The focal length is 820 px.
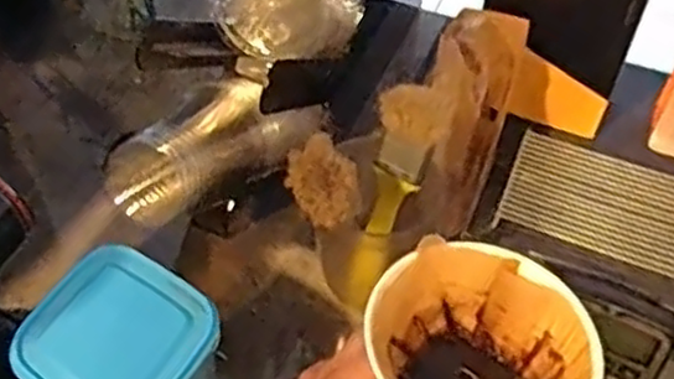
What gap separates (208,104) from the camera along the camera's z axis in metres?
0.576

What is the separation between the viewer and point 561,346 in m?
0.460

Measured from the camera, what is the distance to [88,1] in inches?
31.58

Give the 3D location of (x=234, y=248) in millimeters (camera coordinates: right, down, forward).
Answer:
(-85, 47, 669)

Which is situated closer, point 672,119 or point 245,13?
point 245,13

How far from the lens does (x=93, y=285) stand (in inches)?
18.72

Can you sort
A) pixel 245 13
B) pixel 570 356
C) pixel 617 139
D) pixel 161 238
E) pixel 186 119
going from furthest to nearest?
1. pixel 617 139
2. pixel 161 238
3. pixel 245 13
4. pixel 186 119
5. pixel 570 356

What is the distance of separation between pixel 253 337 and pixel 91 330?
8.55 inches

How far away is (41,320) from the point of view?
18.34 inches

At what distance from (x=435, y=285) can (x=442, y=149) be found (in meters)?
0.210

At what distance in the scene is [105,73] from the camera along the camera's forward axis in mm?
856

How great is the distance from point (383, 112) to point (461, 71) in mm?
126

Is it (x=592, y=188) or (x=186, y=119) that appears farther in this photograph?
(x=592, y=188)

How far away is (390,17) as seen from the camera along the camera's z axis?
83.3 centimetres

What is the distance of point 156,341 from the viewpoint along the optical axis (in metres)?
0.460

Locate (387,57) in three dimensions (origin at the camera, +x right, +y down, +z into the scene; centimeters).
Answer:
(4.9, -13.7, 85.2)

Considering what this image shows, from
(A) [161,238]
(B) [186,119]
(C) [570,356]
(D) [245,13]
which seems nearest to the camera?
(C) [570,356]

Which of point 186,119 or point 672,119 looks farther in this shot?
point 672,119

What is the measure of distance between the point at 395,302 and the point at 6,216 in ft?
0.770

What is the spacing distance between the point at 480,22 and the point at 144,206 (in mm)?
317

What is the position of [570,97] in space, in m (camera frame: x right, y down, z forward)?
(0.197, -0.082, 0.741)

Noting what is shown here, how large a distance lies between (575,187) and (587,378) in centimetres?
26.0

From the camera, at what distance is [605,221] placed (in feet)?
2.162
